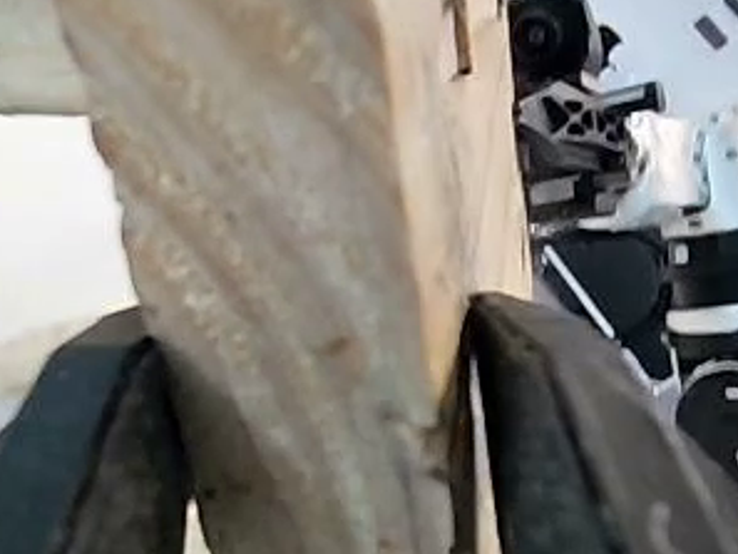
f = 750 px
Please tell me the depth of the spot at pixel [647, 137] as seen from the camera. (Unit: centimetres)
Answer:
37.3
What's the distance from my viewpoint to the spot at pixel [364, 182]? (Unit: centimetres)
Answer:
7.1
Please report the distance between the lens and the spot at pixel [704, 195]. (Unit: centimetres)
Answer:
40.3
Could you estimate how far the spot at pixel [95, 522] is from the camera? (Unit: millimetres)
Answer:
61
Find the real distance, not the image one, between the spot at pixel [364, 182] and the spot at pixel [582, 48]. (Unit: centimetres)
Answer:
30.6
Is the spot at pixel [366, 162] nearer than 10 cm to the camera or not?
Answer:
yes
